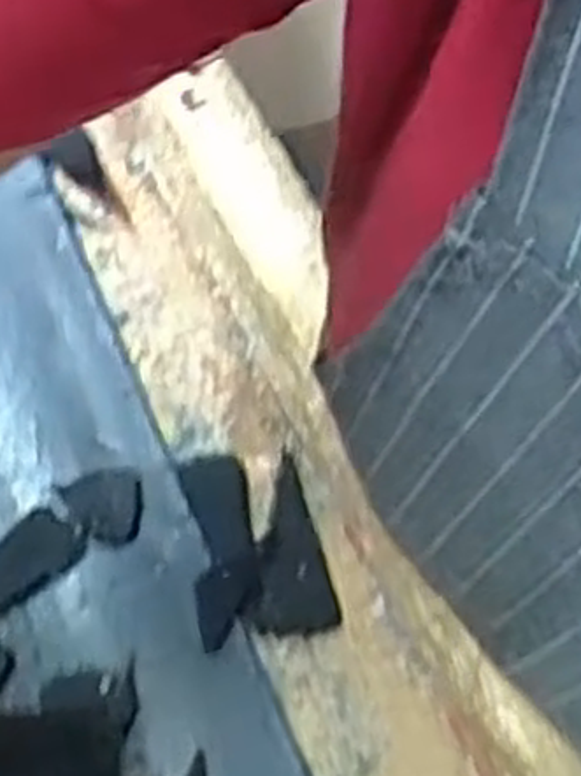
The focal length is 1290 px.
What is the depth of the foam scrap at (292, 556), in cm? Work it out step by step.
Opposite edges: (282, 454), (333, 628)
True size ≈ 6.6 cm
Size in pixels = √((333 - 282)² + (628 - 454)²) = 181 px
Distance from the camera = focal length · true size / size in pixels = 1290 · 6.6 / 181 = 47.0 cm
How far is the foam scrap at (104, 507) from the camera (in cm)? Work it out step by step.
Opposite edges: (57, 492), (141, 492)
True size ≈ 3.2 cm
Size in pixels = 141 - 57 = 84 px
Distance from the camera = focal length · true size / size in pixels = 1290 · 3.2 / 84 = 49.1 cm
